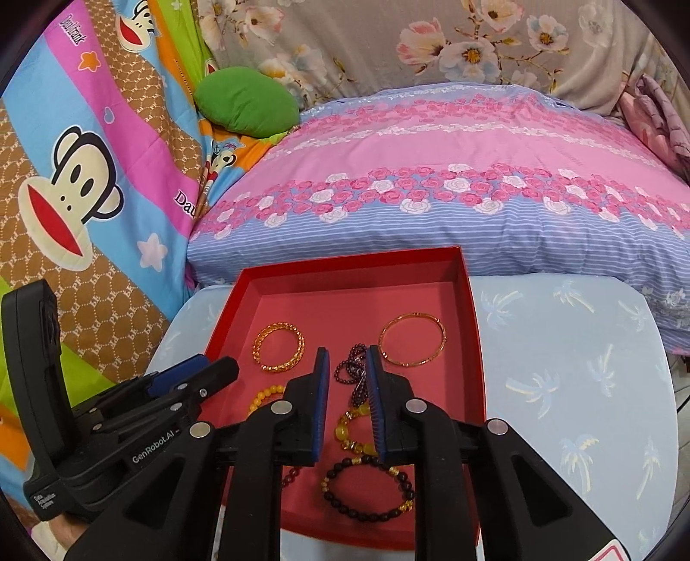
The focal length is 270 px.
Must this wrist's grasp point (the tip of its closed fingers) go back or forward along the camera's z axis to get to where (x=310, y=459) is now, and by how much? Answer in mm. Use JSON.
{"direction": "back", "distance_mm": 66}

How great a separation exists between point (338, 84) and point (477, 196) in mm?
820

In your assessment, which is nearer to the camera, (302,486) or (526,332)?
(302,486)

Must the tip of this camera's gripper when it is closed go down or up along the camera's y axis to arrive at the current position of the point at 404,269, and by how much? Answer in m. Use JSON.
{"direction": "up", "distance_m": 0.058}

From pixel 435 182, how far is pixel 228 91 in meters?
0.66

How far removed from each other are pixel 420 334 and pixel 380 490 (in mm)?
141

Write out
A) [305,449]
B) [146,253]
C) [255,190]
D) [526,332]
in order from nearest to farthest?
[305,449] < [526,332] < [146,253] < [255,190]

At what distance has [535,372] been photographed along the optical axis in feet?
0.58

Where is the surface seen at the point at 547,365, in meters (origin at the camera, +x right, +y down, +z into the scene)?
(0.173, 0.064, 0.176)

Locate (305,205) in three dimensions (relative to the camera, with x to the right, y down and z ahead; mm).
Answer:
(-59, -123, 372)

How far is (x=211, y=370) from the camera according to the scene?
149 mm

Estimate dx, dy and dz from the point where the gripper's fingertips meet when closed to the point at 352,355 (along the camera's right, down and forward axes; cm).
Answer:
(0.5, 2.3, 10.9)

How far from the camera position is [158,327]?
1.111ft

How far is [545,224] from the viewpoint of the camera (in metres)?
0.24

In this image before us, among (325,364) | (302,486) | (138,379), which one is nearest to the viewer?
(325,364)

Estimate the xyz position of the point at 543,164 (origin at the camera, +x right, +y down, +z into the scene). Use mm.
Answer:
(323, -207, 314)

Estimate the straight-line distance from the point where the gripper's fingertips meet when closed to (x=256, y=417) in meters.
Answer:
0.07

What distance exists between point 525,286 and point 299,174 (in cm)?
40.9

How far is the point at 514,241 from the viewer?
25.2 centimetres

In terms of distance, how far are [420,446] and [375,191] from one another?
34.4 centimetres

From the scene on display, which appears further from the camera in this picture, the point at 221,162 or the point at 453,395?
the point at 221,162

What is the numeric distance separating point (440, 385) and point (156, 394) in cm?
22.0

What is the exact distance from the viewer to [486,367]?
19.7 cm

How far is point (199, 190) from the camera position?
0.47m

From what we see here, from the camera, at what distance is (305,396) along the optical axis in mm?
86

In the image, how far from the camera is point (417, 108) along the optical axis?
599 mm

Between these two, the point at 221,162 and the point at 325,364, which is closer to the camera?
the point at 325,364
